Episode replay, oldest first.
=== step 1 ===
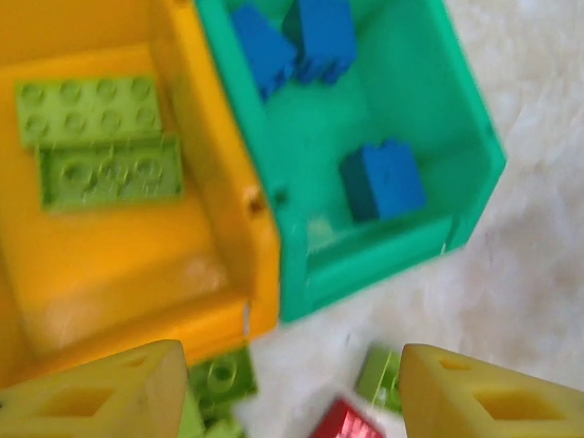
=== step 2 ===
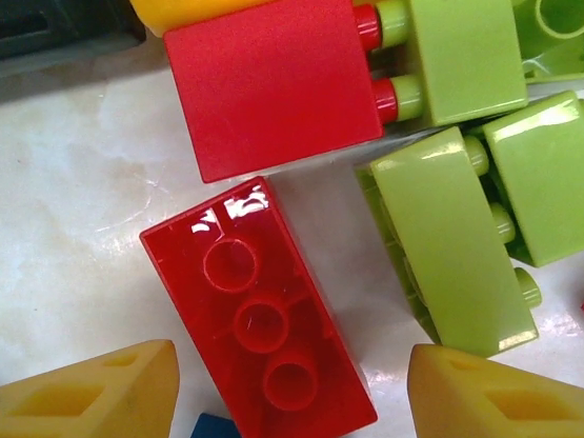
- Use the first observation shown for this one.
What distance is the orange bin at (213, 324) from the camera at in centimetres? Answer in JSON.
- {"estimate_cm": 18.2}
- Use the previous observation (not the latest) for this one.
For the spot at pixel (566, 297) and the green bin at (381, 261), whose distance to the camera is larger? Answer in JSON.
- {"estimate": "spot at pixel (566, 297)"}
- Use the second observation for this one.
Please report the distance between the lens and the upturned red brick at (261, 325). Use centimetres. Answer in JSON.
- {"estimate_cm": 10.0}
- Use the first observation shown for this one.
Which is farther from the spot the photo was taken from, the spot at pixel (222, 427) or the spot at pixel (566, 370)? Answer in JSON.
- {"estimate": "spot at pixel (566, 370)"}
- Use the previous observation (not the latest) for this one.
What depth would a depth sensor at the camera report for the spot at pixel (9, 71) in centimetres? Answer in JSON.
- {"estimate_cm": 20.4}
